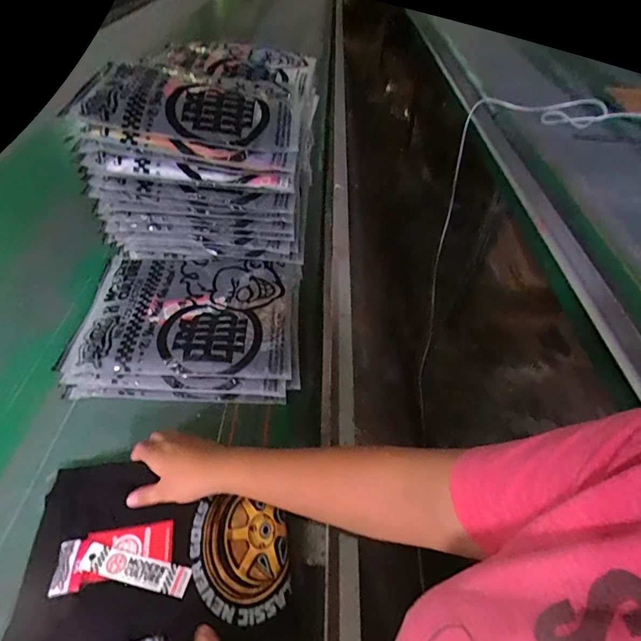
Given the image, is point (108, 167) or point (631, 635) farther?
point (108, 167)

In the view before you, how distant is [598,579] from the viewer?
7.74 inches

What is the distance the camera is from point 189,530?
48.2cm

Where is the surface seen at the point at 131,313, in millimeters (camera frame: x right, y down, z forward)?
(-284, -10, 645)

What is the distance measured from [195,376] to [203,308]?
0.116 meters

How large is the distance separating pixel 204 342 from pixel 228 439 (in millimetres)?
141

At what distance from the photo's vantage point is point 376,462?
0.409 m

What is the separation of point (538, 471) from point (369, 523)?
0.642 feet

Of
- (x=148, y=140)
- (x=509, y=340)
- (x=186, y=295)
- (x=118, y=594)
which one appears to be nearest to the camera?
(x=118, y=594)

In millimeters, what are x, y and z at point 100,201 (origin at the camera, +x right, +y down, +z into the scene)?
(-341, -186, 669)

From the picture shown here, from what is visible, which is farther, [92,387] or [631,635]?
[92,387]

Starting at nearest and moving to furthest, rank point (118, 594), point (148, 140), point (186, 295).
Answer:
point (118, 594)
point (148, 140)
point (186, 295)

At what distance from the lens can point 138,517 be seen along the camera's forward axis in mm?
490

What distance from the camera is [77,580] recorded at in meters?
0.442

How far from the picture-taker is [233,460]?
463 millimetres

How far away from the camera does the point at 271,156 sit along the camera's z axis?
60.8cm

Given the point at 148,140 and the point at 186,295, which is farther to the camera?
the point at 186,295

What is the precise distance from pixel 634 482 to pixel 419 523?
22.1cm

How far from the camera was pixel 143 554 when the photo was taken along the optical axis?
18.26 inches

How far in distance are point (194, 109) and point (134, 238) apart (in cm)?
23.2

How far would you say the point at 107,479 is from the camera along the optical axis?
0.523 m

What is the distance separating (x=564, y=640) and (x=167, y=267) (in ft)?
2.254

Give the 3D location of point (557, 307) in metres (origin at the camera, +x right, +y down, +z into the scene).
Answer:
(0.462, -0.026, 0.838)
